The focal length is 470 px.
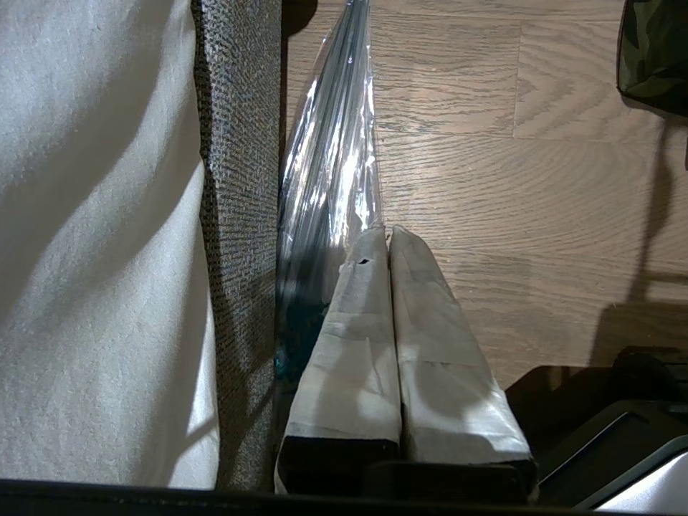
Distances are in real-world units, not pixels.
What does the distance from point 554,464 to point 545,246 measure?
258 mm

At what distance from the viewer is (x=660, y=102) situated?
20.51 inches

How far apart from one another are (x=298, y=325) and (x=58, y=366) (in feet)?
1.192

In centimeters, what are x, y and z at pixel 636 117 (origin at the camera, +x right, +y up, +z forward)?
(33.6, 16.2, 53.1)

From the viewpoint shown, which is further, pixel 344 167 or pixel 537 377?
pixel 537 377

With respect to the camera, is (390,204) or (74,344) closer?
(74,344)

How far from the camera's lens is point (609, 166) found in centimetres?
53.6

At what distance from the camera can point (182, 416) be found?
0.614 feet

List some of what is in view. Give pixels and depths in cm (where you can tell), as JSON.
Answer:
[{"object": "grey fabric sofa", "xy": [239, 179], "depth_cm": 27.7}, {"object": "long clear plastic sleeve", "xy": [332, 142]}]

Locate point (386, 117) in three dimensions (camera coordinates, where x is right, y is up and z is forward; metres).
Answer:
(0.049, 0.162, 0.539)

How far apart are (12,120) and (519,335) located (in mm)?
551

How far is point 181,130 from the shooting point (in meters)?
0.197

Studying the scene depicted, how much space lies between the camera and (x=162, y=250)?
7.06 inches

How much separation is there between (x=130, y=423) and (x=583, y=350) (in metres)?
0.550

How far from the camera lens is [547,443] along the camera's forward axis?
0.564m

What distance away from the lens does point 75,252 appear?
12.7 centimetres

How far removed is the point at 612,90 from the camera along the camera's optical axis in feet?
1.736

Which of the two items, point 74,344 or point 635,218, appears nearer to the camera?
point 74,344
